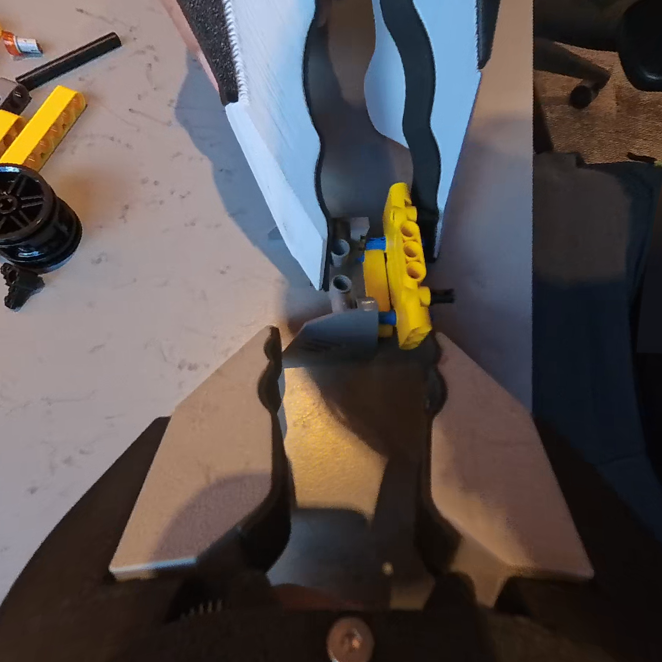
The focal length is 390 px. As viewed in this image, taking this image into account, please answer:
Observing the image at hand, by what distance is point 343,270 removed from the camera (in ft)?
0.54

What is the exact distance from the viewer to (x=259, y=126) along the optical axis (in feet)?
0.39

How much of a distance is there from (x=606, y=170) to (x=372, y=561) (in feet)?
1.18

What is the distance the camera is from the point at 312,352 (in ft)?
0.48

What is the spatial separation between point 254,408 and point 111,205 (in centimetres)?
12.6

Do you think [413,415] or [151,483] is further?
[413,415]

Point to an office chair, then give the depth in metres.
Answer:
(646, 28), 0.288 metres

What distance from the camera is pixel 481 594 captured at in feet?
0.20

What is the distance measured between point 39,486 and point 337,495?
3.98 inches

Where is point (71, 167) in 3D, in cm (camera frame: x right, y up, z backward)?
(-10.6, 6.5, -17.7)

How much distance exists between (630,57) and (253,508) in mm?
388

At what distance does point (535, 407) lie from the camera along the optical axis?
0.867 ft

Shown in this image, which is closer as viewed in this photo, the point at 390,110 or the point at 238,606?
the point at 238,606

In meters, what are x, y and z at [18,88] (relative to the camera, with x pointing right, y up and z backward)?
(-0.126, 0.096, -0.180)

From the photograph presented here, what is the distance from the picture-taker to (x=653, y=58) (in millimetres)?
281

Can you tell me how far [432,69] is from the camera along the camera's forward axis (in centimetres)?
13.2

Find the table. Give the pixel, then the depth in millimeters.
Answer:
(114,357), 151 millimeters

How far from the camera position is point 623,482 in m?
0.24

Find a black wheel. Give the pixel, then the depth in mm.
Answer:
[5,210], 149 mm

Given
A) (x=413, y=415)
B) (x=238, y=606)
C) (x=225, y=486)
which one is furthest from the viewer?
(x=413, y=415)

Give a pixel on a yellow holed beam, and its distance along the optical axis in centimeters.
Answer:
[406, 261], 13.5 centimeters
